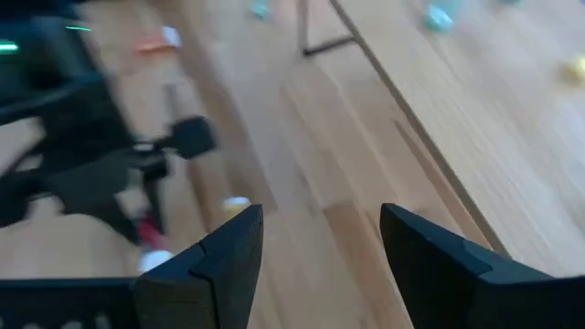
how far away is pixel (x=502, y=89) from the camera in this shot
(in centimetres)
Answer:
23.5 centimetres.
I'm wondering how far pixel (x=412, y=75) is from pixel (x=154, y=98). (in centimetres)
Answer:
33.9 centimetres.
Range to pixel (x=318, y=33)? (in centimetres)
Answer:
44.9 centimetres.
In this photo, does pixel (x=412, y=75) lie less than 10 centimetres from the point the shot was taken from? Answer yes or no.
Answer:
No.
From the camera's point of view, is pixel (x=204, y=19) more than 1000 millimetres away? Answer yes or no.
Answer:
No.
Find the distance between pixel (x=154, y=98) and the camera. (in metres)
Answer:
0.408 metres.
